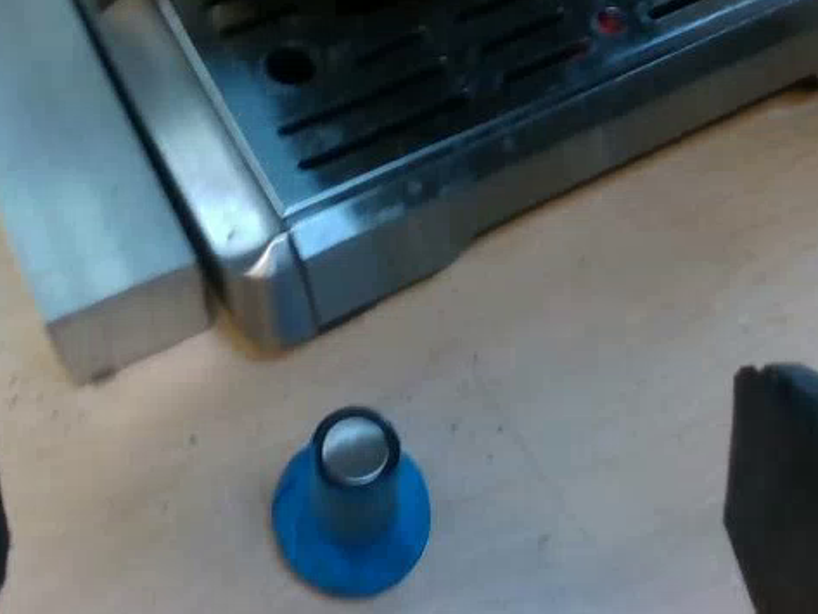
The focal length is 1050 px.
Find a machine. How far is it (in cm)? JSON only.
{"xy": [495, 78], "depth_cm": 36.2}
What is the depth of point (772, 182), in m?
0.410
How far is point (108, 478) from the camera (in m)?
0.348
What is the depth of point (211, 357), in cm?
37.0
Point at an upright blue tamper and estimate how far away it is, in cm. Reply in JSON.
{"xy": [353, 502], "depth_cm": 28.5}
